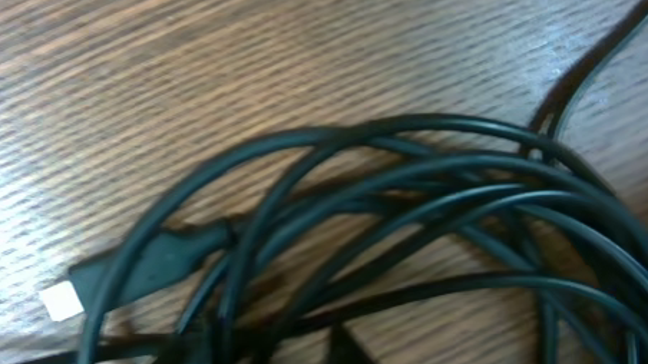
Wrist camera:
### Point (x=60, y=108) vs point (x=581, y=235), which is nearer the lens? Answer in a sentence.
Of the two, point (x=60, y=108) and point (x=581, y=235), the one nearest the camera is point (x=60, y=108).

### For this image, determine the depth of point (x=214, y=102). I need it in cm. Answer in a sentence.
From the lens, point (x=214, y=102) is about 9.9 centimetres away.

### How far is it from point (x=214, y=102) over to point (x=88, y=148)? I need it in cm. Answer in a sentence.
A string stretched from point (x=214, y=102) to point (x=88, y=148) would measure 2.8 centimetres.

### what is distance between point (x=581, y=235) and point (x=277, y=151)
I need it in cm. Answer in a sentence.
A straight line from point (x=581, y=235) to point (x=277, y=151) would be 7.2 centimetres long.

